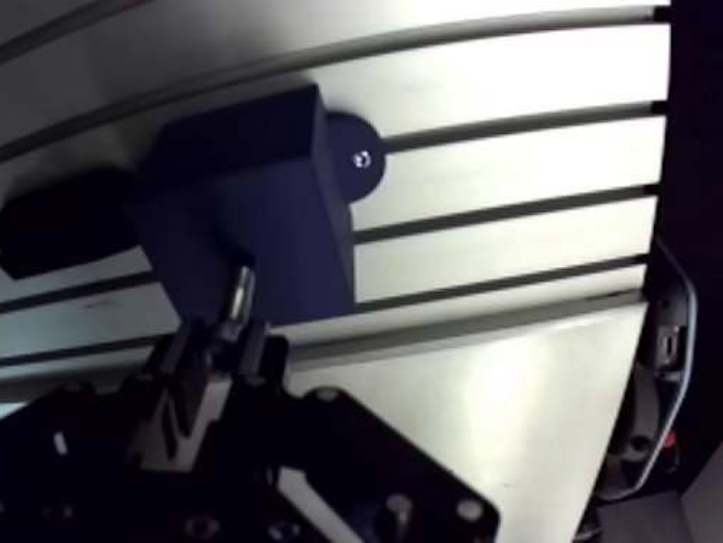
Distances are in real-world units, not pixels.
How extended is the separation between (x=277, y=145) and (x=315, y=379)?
0.628ft

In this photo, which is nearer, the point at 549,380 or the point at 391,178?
the point at 391,178

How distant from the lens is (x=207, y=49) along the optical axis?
222 millimetres

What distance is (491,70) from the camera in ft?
0.770

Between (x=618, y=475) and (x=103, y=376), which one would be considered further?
(x=618, y=475)

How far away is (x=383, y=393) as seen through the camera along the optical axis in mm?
362

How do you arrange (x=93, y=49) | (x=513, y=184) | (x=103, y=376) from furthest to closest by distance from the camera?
(x=103, y=376) → (x=513, y=184) → (x=93, y=49)

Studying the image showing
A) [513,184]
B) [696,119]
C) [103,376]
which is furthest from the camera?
[696,119]

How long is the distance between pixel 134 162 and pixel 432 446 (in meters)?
0.292

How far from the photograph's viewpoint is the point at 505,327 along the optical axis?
330mm

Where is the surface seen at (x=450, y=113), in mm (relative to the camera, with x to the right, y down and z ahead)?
(42, -73, 248)

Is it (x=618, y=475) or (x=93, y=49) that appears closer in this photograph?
(x=93, y=49)

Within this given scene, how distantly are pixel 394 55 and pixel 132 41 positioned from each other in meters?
0.117

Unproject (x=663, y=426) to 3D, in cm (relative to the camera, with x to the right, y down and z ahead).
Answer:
(24.0, 12.0, 37.7)

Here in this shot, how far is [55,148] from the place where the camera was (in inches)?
9.70

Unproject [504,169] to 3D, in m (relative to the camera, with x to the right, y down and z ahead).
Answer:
(0.072, -0.051, 0.269)

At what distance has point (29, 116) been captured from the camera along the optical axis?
232mm

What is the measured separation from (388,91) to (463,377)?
0.196 meters

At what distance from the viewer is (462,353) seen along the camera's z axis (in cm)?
33.9

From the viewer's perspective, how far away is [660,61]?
230mm

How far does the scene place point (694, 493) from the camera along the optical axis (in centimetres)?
239.4

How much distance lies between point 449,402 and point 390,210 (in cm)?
15.6

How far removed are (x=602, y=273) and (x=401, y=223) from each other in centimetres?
13.2
